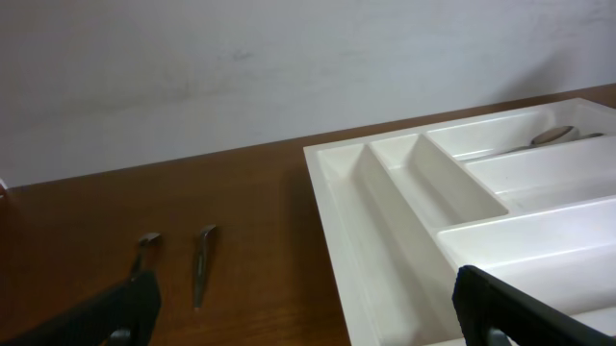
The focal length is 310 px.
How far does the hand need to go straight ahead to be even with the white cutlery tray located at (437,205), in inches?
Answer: around 10.0 inches
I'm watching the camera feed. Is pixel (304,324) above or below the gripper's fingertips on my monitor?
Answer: below
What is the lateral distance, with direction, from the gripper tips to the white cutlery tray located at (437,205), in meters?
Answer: right 0.156 meters
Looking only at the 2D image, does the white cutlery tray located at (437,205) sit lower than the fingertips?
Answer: no
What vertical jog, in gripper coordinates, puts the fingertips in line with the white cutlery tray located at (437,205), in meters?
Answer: down 0.129 meters
